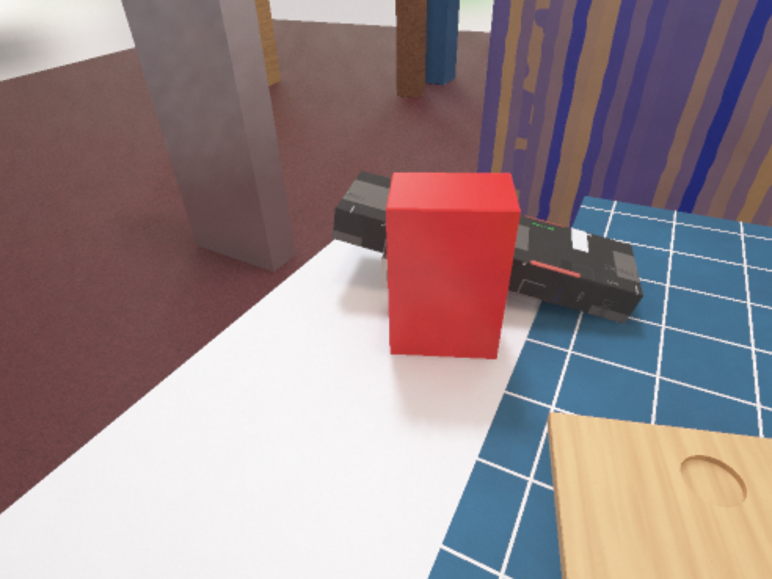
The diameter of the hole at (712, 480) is 0.025 meters.
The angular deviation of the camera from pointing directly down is 53 degrees.
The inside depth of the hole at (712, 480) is 0.004 meters.
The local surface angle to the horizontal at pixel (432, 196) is 0 degrees.
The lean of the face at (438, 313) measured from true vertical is 0 degrees.
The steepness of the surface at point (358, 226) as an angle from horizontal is 90 degrees.
